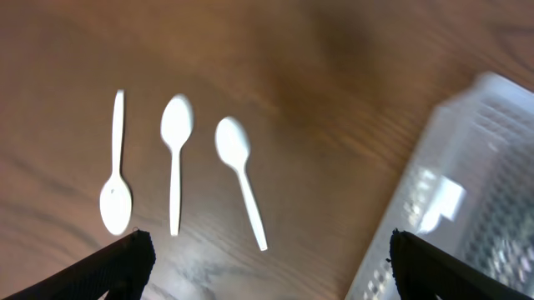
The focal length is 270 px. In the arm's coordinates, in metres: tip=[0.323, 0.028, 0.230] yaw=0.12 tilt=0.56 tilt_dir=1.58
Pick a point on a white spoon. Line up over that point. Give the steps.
White spoon: pixel (232, 145)
Going straight down, the gripper lands at: (254, 197)
Offset right in the picture ≈ -0.028 m
Offset up in the picture ≈ 0.065 m
Picture right, in the arm's axes = (cos(yaw), sin(yaw)) = (cos(0.12), sin(0.12)) = (0.993, 0.120)
Picture up, in the arm's axes = (-sin(yaw), cos(yaw)) = (-0.120, 0.993)
Move = offset right * picture right + offset up * picture up = -0.028 * (0.993, 0.120) + 0.065 * (-0.120, 0.993) = (-0.036, 0.061) m
Goal = tip + move = (0.323, 0.028) + (-0.036, 0.061) = (0.287, 0.089) m
Distance to move = sqrt((-0.036)^2 + 0.061^2) = 0.071 m
Lined up to begin with (within 0.02 m)? 0.071 >= 0.02, so no
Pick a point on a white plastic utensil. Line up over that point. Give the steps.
White plastic utensil: pixel (115, 197)
Going straight down, the gripper lands at: (254, 197)
Offset right in the picture ≈ -0.168 m
Offset up in the picture ≈ -0.001 m
Picture right, in the arm's axes = (cos(yaw), sin(yaw)) = (cos(0.12), sin(0.12)) = (0.993, 0.120)
Picture up, in the arm's axes = (-sin(yaw), cos(yaw)) = (-0.120, 0.993)
Move = offset right * picture right + offset up * picture up = -0.168 * (0.993, 0.120) + (-0.001) * (-0.120, 0.993) = (-0.167, -0.021) m
Goal = tip + move = (0.323, 0.028) + (-0.167, -0.021) = (0.156, 0.007) m
Distance to move = sqrt((-0.167)^2 + (-0.021)^2) = 0.168 m
Lined up to begin with (within 0.02 m)? 0.168 >= 0.02, so no
